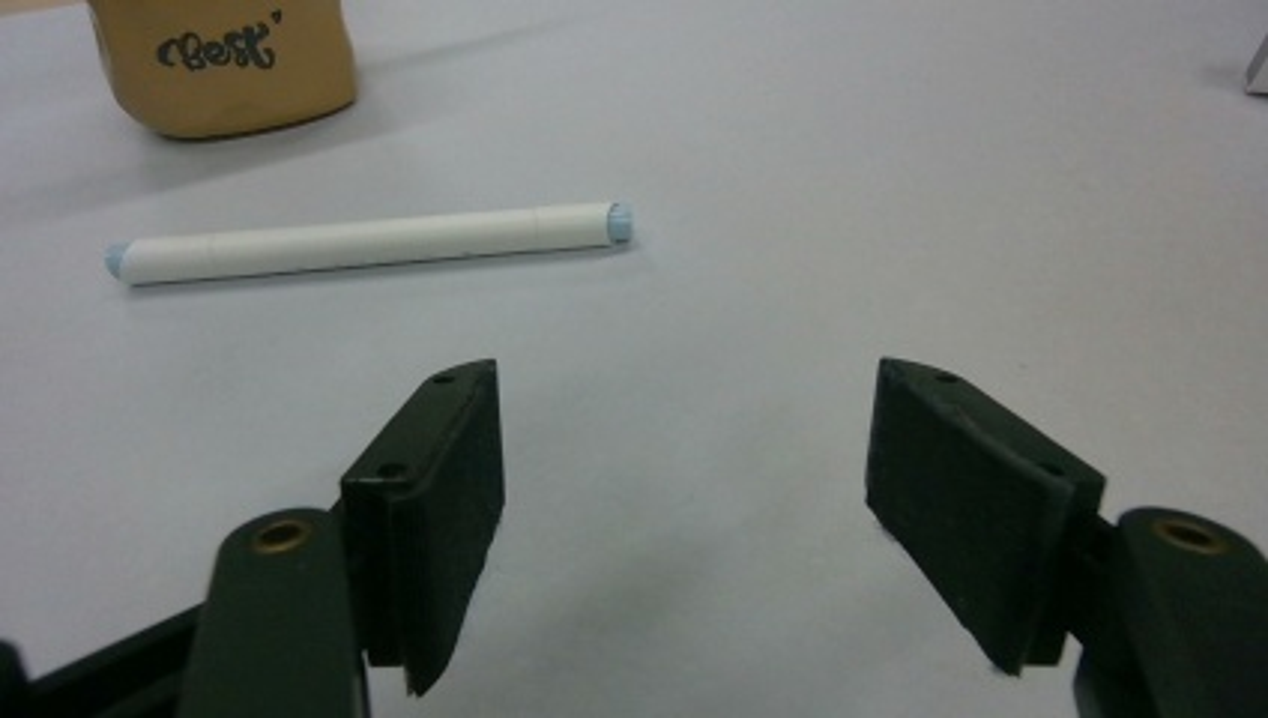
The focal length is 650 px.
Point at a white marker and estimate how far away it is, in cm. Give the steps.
Pixel: (157, 261)
Endpoints: (106, 264), (630, 223)
Apparent size = √((630 - 106)² + (264 - 223)²) = 526 px
Actual size ≈ 14.5 cm
Depth = focal length × actual size / apparent size = 650 × 14.5 / 526 = 17.9 cm
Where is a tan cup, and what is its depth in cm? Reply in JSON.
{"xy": [225, 67], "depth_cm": 20.6}
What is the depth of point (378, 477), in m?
0.068
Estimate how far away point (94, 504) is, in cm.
14.0
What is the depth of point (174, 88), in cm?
20.6
